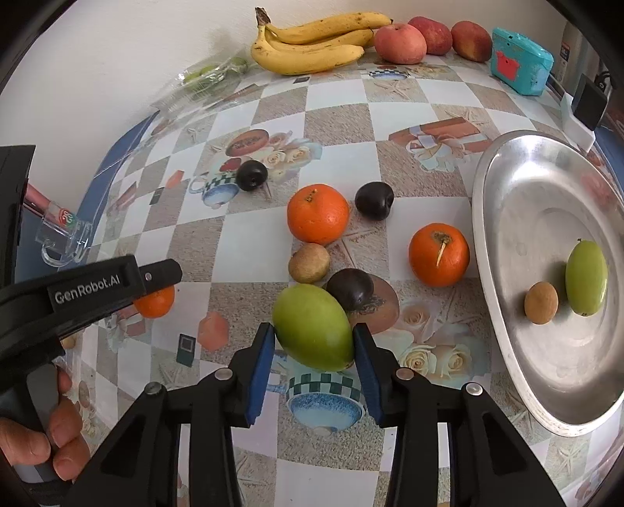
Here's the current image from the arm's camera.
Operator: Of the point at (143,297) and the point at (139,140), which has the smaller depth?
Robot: the point at (143,297)
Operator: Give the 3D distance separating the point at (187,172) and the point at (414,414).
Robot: about 29.9 cm
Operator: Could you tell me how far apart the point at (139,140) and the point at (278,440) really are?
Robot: about 56.6 cm
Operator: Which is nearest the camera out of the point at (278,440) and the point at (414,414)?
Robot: the point at (414,414)
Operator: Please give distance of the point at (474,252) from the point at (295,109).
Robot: about 22.3 cm
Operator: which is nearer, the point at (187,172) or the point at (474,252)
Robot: the point at (474,252)
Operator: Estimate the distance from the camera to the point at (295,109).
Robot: about 22.0 cm
